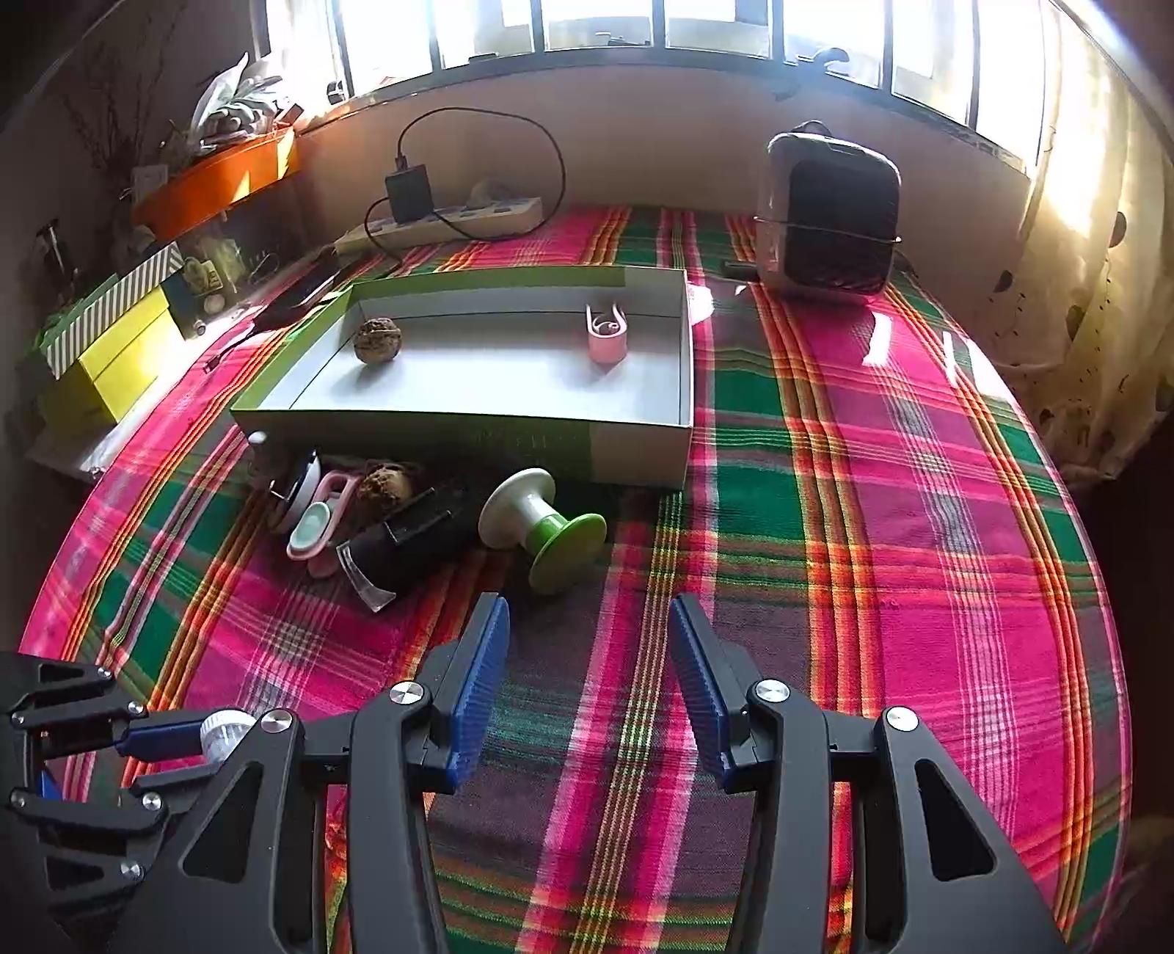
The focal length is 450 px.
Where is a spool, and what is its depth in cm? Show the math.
Pixel: (519, 514)
Edge pixels: (493, 492), (586, 568)
Apparent size = √((586 − 493)² + (568 − 492)²) = 120 px
Real size ≈ 4.1 cm
Depth = focal length × real size ÷ apparent size = 450 × 4.1 ÷ 120 = 15.4 cm
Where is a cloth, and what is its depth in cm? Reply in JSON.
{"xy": [874, 521], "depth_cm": 16.7}
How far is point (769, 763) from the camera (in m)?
0.062
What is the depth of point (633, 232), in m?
0.408
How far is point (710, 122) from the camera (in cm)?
37.5
